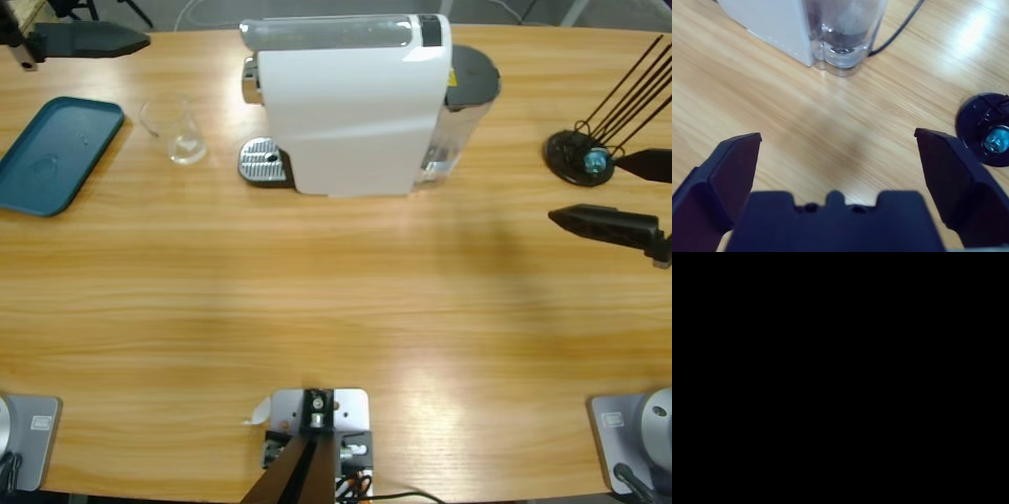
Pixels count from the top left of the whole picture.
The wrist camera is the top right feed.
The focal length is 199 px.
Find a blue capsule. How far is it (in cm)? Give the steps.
Pixel: (998, 138)
Opposite edges: (993, 130), (1007, 150)
Apparent size = √((1007 − 993)² + (150 − 130)²) = 24 px
True size ≈ 3.1 cm
Distance = focal length × true size / apparent size = 199 × 3.1 / 24 = 25.7 cm
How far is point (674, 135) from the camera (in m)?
0.29
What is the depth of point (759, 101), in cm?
30.0
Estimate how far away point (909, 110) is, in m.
0.30
